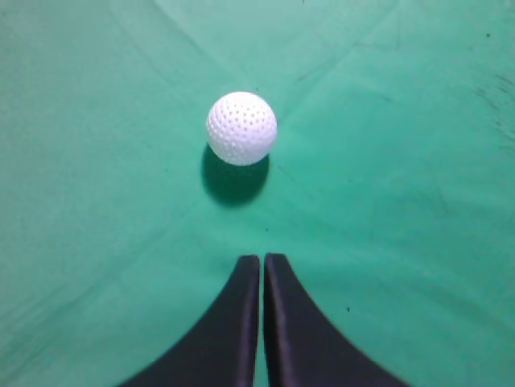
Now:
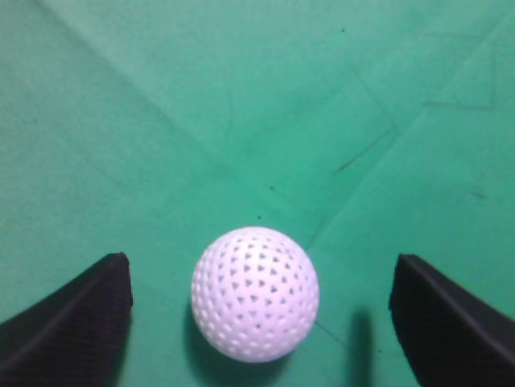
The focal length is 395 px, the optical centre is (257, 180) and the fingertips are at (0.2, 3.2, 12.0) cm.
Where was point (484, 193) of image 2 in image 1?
[391, 98]
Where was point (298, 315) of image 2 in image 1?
[262, 134]
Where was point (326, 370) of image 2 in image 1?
[284, 194]
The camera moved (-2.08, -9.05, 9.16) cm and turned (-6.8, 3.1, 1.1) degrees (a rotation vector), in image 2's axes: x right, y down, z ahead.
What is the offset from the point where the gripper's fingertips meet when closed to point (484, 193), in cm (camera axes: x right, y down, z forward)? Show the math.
Match in image 1: (391, 98)
Lens distortion: small
Without the rotation = (391, 98) rotated by (6.8, -3.1, -1.1) degrees = (369, 47)
Shift in y = 47 - 193 = -146 px
Pixels from centre = 47 - 180 = -133 px
Depth = (focal length * move down - pixels from centre * move ahead) / shift = (395 * (-9.05) - (-133) * 9.16) / (-146) = (-3574.75 - (-1218.28)) / (-146) = -2356.47 / (-146) = 16.1 cm
Right of the camera = (x - centre x) * depth / focal length = (484 - 257) * 16.1 / 395 = 9.3 cm
Down from the camera = (y - centre y) * depth / focal length = (193 - 180) * 16.1 / 395 = 0.5 cm
From the fingertips = (right, down, depth) - fingertips = (9.3, 0.5, 16.1) - (0.2, 3.2, 12.0) = (9.1, -2.7, 4.1) cm
If I closed now, would that point be between the fingertips? no
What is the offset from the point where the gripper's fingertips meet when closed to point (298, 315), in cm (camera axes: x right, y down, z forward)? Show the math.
Match in image 1: (262, 134)
Lens distortion: small
Without the rotation = (262, 134) rotated by (6.8, -3.1, -1.1) degrees = (239, 86)
Shift in y = 86 - 315 = -229 px
Pixels from centre = 86 - 180 = -94 px
Depth = (focal length * move down - pixels from centre * move ahead) / shift = (395 * (-9.05) - (-94) * 9.16) / (-229) = (-3574.75 - (-861.04)) / (-229) = -2713.71 / (-229) = 11.9 cm
Right of the camera = (x - centre x) * depth / focal length = (298 - 257) * 11.9 / 395 = 1.2 cm
Down from the camera = (y - centre y) * depth / focal length = (315 - 180) * 11.9 / 395 = 4.1 cm
From the fingertips = (right, down, depth) - fingertips = (1.2, 4.1, 11.9) - (0.2, 3.2, 12.0) = (1.0, 0.9, -0.1) cm
If I closed now, would that point be between the fingertips? yes
